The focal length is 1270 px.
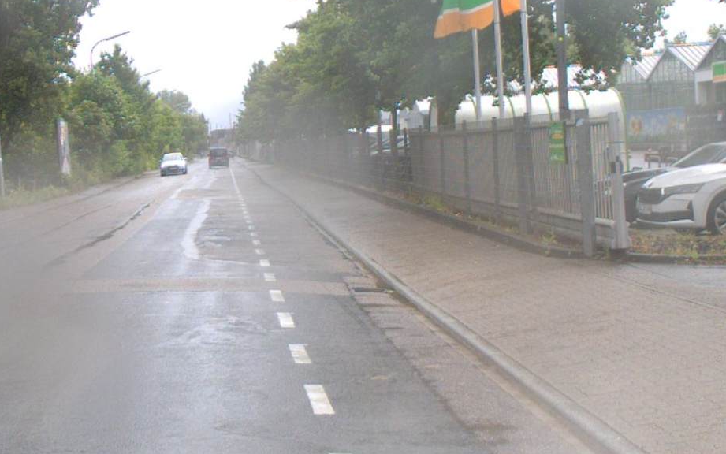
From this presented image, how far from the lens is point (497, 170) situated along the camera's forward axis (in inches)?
799

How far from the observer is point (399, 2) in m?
27.5

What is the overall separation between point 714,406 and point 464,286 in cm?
727

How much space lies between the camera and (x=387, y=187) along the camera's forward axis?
3423 centimetres

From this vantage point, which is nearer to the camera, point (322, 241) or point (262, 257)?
point (262, 257)

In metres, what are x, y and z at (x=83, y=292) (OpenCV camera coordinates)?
(-3.13, 0.71, 14.14)

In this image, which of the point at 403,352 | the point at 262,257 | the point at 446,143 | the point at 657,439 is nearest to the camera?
the point at 657,439

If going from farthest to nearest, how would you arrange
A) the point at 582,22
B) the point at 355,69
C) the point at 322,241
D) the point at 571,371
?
1. the point at 355,69
2. the point at 582,22
3. the point at 322,241
4. the point at 571,371

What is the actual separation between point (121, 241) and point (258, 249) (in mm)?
3270

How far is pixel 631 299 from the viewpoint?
1199cm

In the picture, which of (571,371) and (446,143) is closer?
(571,371)

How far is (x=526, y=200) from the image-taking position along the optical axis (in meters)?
18.5

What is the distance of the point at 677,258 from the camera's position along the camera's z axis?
14757 millimetres

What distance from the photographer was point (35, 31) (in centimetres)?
5932

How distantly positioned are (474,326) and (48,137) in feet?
176

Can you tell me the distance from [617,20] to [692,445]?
21.6m

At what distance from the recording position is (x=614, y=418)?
7.62 meters

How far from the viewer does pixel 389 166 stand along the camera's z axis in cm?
3353

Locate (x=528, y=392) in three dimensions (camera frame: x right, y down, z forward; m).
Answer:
(1.12, 1.07, 8.84)

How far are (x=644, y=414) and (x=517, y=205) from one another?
11443 millimetres

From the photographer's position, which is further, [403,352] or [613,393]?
[403,352]

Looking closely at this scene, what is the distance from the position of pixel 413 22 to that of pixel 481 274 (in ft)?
41.9

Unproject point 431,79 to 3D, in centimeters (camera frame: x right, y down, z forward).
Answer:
(149, -305, 2763)
